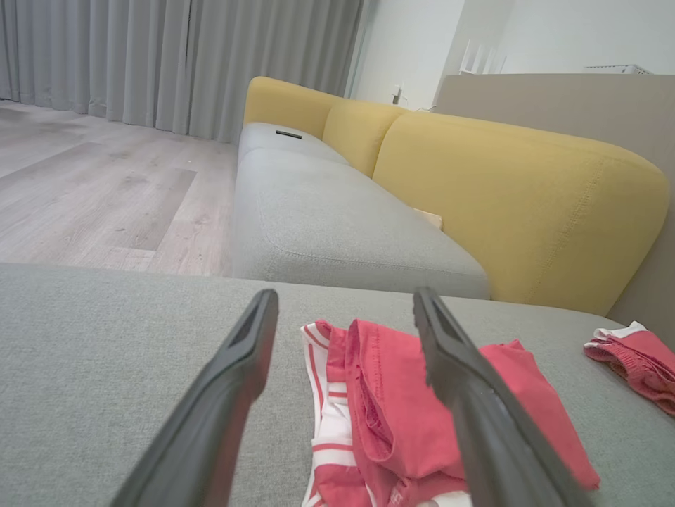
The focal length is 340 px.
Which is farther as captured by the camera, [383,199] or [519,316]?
[383,199]

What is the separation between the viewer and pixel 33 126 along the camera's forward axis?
7.643 feet

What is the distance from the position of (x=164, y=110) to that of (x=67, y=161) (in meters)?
1.673

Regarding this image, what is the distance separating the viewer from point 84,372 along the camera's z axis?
24.5 centimetres

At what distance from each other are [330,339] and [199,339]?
12.1cm

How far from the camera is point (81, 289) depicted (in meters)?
0.344

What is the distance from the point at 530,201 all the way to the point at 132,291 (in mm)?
811

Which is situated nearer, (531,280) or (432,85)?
(531,280)

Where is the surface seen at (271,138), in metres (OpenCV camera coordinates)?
(-0.342, -0.599, 1.821)

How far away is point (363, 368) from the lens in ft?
0.783

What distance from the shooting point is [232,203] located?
184.5cm

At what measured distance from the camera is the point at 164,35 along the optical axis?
3.035 meters

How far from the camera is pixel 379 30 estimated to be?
2811mm

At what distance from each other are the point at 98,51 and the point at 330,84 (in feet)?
6.787

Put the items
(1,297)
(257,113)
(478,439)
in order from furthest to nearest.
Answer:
(257,113) > (1,297) > (478,439)

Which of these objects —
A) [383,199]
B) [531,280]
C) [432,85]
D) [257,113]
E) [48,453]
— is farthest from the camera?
[257,113]

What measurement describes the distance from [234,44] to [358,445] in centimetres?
373.9

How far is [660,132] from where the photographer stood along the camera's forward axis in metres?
0.821

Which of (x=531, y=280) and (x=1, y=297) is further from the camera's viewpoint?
(x=531, y=280)

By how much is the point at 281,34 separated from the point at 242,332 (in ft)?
12.516

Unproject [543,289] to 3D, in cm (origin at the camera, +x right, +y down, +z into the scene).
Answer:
(47.1, 8.3, 76.7)

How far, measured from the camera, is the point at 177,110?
329.0cm

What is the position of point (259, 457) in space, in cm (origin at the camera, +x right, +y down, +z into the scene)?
(-5.0, 13.1, 21.3)
